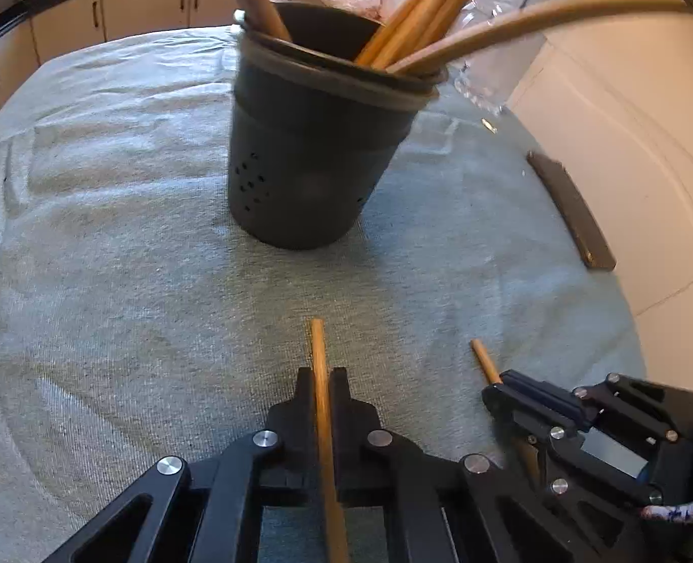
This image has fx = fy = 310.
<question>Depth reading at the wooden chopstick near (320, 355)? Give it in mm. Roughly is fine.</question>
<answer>127 mm</answer>
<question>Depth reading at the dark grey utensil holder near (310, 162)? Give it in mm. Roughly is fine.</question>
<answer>105 mm</answer>
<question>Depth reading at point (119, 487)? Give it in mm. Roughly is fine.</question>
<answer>78 mm</answer>
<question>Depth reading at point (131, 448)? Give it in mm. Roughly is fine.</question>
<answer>88 mm</answer>
